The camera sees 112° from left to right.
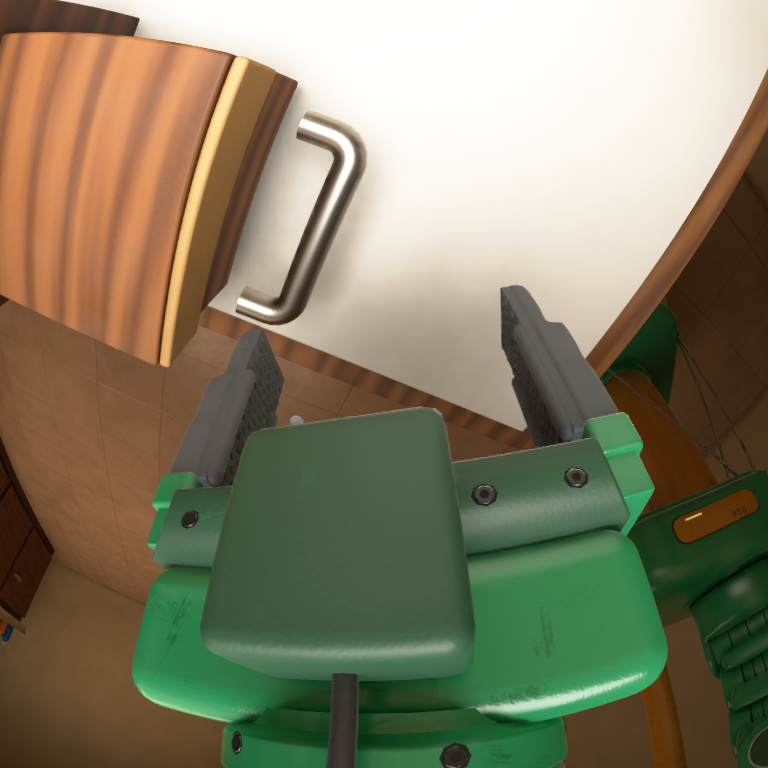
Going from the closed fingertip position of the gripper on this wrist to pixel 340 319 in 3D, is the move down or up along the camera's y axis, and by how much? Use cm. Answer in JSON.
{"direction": "up", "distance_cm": 2.6}

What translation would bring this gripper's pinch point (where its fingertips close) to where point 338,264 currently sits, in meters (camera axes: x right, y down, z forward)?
(-0.030, -0.059, 0.092)

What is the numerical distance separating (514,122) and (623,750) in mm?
2334

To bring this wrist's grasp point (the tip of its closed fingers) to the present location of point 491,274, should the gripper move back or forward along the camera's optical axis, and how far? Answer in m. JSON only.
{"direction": "forward", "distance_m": 0.092}

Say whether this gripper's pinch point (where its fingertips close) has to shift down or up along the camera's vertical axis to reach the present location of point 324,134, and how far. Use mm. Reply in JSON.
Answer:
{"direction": "up", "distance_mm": 89}

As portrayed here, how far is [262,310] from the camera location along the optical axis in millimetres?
200

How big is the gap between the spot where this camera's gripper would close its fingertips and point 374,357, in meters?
0.135

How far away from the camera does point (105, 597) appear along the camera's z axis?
279.5 cm

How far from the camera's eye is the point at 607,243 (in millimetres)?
228

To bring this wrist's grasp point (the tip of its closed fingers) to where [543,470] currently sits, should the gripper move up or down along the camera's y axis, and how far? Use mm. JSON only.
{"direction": "down", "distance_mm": 36}

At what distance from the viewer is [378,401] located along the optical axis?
4.277 feet

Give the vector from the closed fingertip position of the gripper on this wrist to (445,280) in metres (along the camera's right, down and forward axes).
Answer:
(0.041, -0.049, 0.096)

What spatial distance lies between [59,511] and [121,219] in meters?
3.091

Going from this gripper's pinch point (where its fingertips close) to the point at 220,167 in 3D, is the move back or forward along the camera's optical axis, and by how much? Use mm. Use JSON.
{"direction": "back", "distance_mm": 32}

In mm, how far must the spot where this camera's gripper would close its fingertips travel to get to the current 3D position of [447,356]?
140

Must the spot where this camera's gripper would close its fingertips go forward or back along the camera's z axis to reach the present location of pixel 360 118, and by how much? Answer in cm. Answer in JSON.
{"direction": "forward", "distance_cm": 3.5}

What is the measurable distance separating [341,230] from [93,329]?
0.516ft

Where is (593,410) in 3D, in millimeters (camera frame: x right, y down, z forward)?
(52, 7, 88)

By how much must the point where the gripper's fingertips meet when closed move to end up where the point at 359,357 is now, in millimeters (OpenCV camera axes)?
(-18, 0, 135)

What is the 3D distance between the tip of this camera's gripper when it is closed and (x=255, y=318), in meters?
0.086
